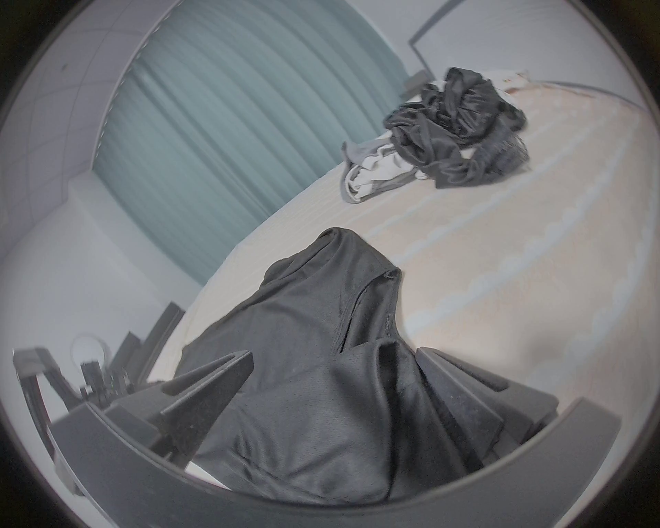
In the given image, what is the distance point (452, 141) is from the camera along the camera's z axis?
21.6 cm

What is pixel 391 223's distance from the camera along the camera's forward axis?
239 millimetres

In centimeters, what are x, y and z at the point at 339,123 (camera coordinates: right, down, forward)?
(7.6, -113.8, 120.2)

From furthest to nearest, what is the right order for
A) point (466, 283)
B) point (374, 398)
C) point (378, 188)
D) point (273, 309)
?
point (378, 188)
point (273, 309)
point (466, 283)
point (374, 398)

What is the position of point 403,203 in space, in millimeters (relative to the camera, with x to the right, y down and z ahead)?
(112, -94, 255)

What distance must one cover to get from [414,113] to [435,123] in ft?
0.134

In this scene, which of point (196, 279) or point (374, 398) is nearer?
point (374, 398)

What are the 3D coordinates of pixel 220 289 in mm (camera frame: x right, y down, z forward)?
(-451, 104, 660)

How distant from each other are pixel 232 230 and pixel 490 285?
198.0 cm

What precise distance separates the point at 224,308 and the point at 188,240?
73.35 inches

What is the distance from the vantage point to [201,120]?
1.024 meters

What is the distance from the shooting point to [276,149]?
4.236 ft

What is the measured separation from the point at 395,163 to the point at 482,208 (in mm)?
177

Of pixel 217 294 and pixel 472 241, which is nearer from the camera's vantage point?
pixel 472 241

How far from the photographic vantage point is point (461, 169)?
0.619ft

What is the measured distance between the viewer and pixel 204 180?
4.446ft

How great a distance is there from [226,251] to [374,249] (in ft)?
6.654

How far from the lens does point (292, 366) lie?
16.2cm

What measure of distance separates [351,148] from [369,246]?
10.50 inches

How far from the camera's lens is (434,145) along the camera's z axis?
0.225m

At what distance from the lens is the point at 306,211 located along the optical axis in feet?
2.050

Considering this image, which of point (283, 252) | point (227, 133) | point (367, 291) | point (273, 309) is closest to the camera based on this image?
point (367, 291)

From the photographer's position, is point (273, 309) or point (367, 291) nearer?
point (367, 291)
